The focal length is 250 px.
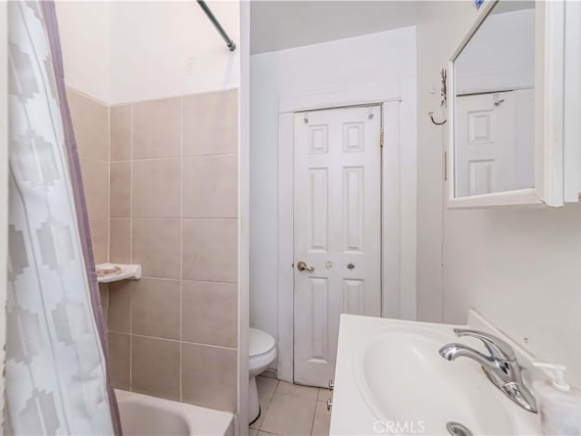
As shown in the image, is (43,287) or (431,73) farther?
(431,73)

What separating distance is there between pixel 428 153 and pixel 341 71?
83 cm

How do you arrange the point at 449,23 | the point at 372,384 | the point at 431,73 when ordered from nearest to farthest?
1. the point at 372,384
2. the point at 449,23
3. the point at 431,73

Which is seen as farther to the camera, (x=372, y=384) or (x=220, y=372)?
(x=220, y=372)

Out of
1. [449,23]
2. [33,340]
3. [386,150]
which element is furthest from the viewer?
[386,150]

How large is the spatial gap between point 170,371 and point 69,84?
1.34 m

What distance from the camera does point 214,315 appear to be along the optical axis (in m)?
1.09

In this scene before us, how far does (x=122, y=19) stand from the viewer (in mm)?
1240

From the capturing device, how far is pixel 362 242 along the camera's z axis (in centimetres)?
167

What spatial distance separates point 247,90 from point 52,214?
37.9 inches

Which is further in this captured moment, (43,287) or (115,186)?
(115,186)

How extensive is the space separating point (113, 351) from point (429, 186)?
184cm

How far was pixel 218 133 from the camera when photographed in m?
1.08

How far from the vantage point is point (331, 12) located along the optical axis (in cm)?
148

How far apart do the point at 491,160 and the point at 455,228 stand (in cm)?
48

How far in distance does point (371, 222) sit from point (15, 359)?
1.62m

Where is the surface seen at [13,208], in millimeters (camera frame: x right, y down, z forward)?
(-380, -13, 342)

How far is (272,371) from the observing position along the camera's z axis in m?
1.81

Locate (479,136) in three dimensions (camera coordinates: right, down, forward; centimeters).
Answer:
(54, -23, 71)

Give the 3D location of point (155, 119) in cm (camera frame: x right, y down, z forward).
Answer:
(-63, -46, 117)

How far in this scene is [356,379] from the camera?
1.80 feet

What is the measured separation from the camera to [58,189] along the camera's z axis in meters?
0.38

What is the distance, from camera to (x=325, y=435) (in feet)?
4.36
